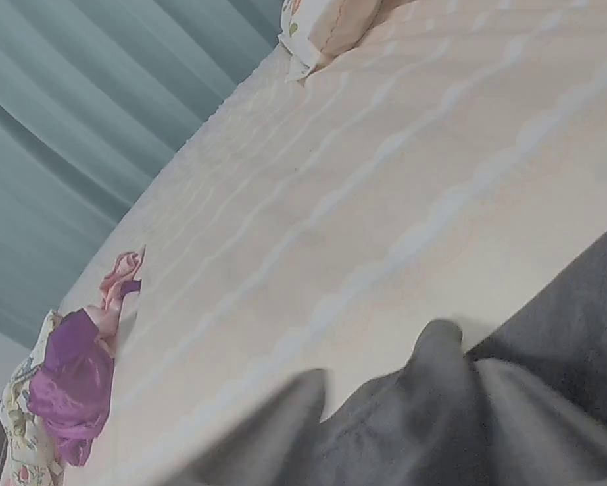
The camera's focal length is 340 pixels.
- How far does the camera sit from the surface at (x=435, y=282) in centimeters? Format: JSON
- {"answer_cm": 13.8}
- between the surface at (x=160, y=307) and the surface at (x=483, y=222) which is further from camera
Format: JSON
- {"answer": "surface at (x=160, y=307)"}
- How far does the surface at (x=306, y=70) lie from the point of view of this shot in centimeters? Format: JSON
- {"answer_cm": 41.9}
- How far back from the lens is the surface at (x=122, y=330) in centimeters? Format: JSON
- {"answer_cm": 46.1}
